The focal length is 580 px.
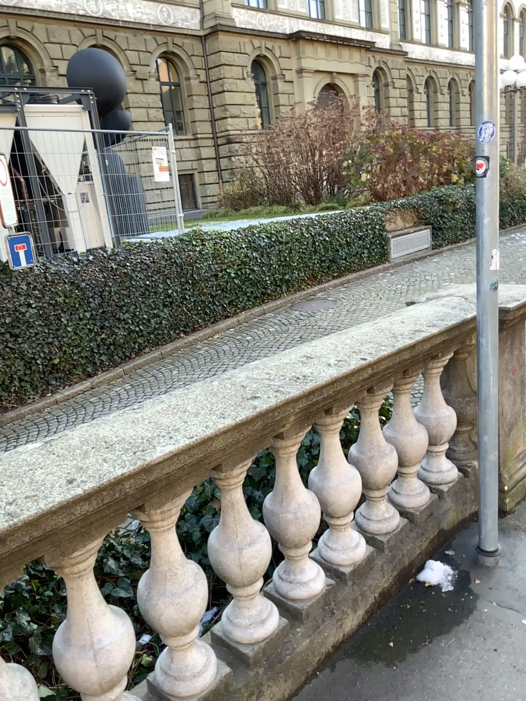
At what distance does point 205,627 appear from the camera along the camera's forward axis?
1.83 meters

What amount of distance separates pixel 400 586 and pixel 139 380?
1.40 meters

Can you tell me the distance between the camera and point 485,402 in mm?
2240

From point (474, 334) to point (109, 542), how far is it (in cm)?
177

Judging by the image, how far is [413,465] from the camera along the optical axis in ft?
8.25

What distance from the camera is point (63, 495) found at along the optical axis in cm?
115

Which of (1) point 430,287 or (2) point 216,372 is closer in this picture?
(2) point 216,372

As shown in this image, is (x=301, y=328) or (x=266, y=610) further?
(x=301, y=328)

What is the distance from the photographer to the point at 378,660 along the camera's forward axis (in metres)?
2.02

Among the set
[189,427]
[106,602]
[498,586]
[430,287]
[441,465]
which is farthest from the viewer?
[430,287]

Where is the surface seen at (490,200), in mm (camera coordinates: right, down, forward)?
(801, -501, 2029)

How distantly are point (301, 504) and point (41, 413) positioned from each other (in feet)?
2.89

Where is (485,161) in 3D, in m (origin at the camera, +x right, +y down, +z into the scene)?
(0.76, -0.62, 1.98)

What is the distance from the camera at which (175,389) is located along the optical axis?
1688 mm

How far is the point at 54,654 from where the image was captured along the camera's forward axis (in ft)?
4.55

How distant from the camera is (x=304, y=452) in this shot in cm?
261

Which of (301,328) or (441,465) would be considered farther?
(441,465)

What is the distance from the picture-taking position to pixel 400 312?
2.47 meters

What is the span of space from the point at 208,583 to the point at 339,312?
1.25m

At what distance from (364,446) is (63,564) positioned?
1265 millimetres

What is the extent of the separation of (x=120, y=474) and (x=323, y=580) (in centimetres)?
108

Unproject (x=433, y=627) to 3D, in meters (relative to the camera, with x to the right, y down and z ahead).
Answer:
(0.63, 1.05, 2.15)

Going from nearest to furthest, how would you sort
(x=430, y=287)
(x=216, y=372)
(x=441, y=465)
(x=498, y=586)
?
(x=216, y=372), (x=498, y=586), (x=441, y=465), (x=430, y=287)
